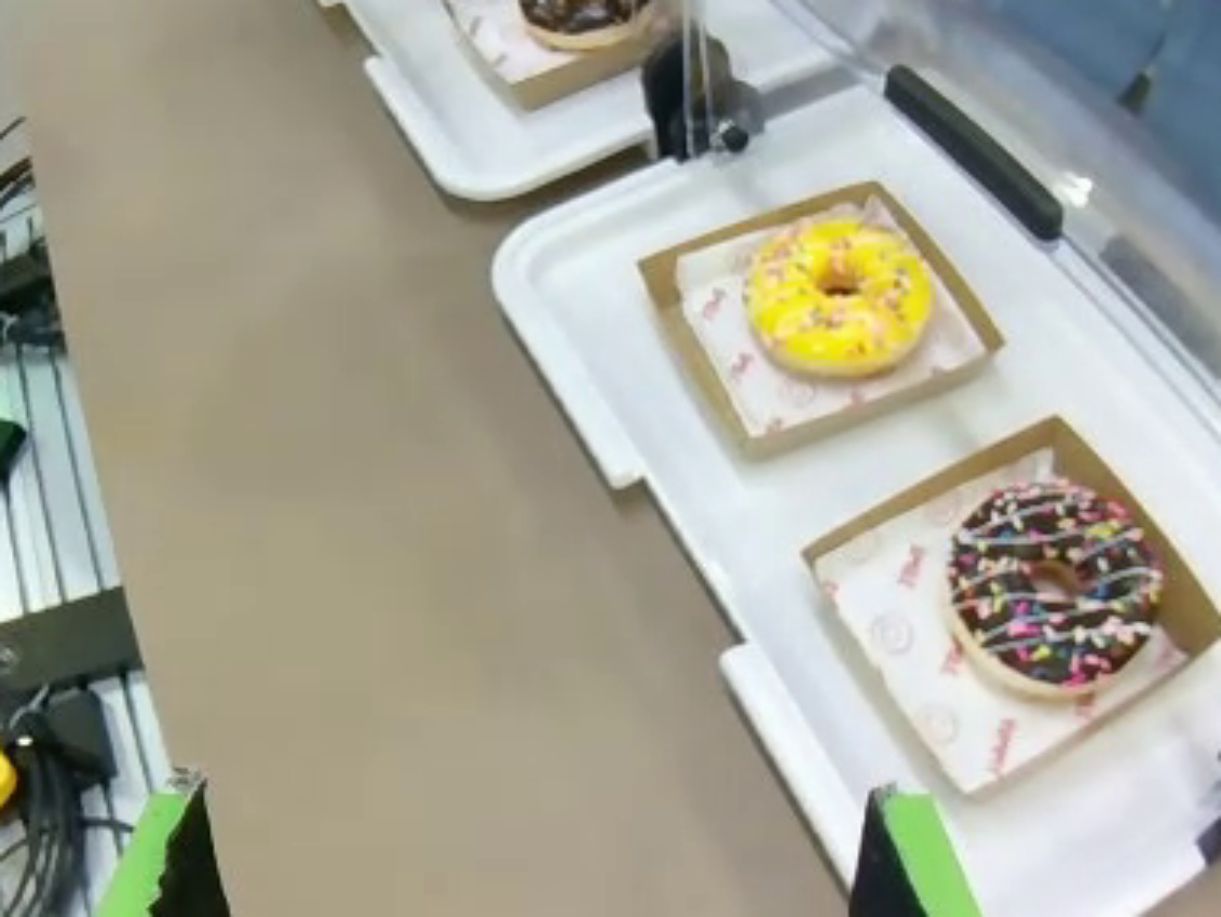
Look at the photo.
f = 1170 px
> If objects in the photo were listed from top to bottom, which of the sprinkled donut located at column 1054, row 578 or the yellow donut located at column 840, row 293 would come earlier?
The yellow donut
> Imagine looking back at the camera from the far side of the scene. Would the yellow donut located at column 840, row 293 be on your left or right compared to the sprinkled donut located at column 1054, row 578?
Right
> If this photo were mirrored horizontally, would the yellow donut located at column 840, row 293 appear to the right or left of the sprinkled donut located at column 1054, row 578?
Right
